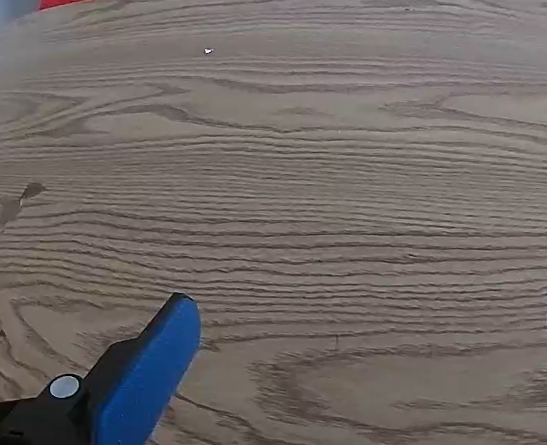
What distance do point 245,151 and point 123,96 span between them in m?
0.118

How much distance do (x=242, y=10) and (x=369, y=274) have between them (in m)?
0.270

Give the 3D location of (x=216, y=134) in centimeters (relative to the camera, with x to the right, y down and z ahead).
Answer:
(-3.5, -5.2, 25.6)

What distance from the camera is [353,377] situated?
0.539 ft

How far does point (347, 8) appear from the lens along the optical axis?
33.1 cm

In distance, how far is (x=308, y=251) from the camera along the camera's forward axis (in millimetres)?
201

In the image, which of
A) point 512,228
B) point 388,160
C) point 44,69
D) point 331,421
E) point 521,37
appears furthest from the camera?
point 44,69

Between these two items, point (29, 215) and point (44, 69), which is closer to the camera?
point (29, 215)

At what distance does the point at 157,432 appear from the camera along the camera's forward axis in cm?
16.1

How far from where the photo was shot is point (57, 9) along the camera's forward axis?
16.82 inches

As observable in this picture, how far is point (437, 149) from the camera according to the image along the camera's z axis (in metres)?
0.226

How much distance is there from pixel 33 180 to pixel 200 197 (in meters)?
0.129

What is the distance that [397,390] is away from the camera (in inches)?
6.22

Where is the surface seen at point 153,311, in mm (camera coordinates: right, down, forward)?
(-57, 42, 194)

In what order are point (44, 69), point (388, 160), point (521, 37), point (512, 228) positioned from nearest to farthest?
point (512, 228), point (388, 160), point (521, 37), point (44, 69)

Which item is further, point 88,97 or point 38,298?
point 88,97

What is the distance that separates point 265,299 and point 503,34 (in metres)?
0.282

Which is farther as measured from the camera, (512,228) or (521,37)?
(521,37)

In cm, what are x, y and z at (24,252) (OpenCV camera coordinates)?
(-14.9, 2.1, 22.4)

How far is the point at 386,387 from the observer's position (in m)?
0.159

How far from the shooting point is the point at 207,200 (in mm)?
228

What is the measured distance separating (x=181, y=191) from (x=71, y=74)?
0.190m

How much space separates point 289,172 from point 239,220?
39mm
